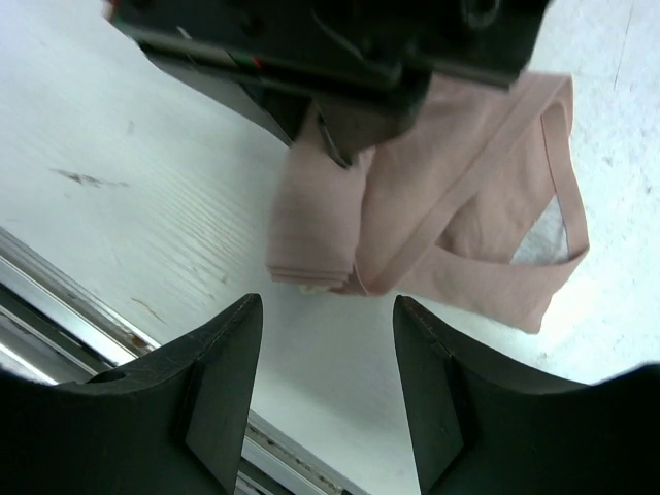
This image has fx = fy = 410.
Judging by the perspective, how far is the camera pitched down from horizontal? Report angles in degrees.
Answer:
80°.
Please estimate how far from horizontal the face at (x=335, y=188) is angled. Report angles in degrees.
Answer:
32°.
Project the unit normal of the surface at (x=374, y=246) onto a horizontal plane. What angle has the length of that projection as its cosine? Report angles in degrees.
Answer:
83°.
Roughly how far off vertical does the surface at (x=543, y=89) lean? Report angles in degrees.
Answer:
58°.
